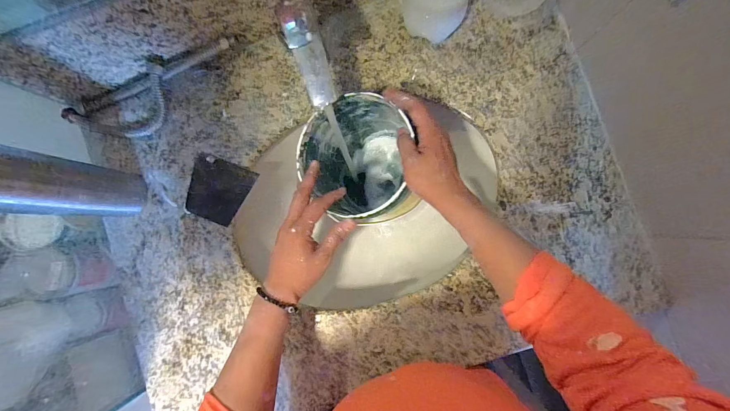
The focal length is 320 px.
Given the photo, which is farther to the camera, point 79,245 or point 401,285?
point 79,245

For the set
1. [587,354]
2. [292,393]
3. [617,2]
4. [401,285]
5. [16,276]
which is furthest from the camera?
[16,276]

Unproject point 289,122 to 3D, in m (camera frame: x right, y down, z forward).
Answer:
(-0.121, -0.134, 0.522)

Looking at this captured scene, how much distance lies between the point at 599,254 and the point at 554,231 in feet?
0.227

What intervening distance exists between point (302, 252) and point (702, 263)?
510 millimetres

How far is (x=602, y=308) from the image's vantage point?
1.015 feet

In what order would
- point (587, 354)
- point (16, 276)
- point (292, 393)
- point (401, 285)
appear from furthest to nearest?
point (16, 276) → point (401, 285) → point (292, 393) → point (587, 354)

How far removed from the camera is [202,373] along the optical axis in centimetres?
50.4

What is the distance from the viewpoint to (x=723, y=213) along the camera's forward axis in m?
0.378

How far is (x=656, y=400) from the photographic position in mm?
258

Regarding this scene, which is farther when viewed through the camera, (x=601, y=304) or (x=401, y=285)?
(x=401, y=285)

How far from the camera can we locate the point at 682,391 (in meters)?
0.258

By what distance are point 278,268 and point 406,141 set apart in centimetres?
22.8

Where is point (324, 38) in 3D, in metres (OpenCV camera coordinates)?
(-0.064, -0.265, 0.516)

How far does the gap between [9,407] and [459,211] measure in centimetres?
158.8

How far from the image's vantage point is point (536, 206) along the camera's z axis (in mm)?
487

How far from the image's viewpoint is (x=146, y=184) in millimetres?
524

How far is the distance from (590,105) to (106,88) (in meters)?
0.750

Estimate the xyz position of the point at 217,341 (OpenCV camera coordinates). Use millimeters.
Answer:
(-229, 210, 504)

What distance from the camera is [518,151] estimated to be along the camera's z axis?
494 mm

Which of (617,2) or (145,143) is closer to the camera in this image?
(617,2)

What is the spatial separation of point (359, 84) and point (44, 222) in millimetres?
1193

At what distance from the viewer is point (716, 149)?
371 mm
